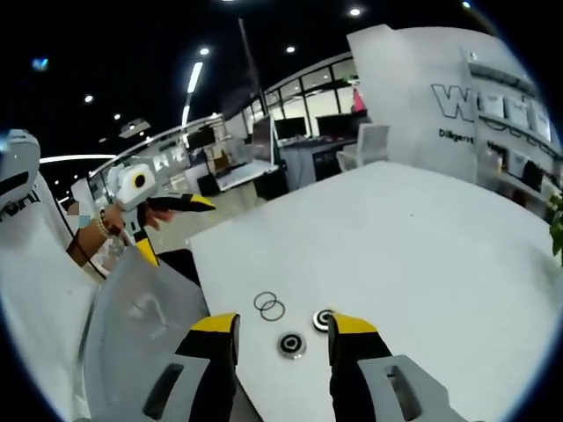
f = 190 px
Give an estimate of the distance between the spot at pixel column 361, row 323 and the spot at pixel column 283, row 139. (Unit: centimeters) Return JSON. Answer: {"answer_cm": 298.5}
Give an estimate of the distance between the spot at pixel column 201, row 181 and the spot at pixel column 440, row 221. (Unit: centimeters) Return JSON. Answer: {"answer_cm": 410.7}
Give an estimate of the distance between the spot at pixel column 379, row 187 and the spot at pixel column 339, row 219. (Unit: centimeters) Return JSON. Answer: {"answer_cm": 30.8}
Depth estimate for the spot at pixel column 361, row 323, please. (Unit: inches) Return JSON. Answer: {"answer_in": 3.2}
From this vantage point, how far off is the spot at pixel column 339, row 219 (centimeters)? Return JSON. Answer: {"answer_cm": 53.5}
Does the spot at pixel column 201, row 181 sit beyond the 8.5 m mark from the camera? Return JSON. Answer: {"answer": false}
